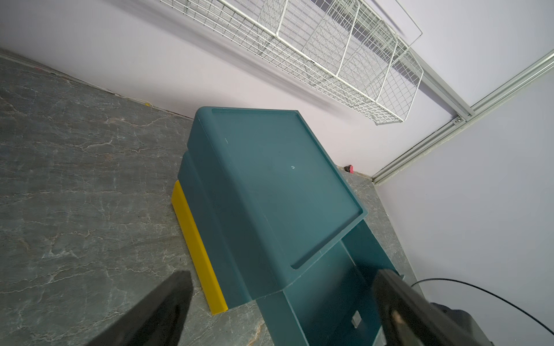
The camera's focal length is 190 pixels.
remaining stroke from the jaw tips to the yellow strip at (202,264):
6 inches
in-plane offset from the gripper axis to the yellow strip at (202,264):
5 inches to the left; 7 inches down
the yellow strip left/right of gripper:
Left
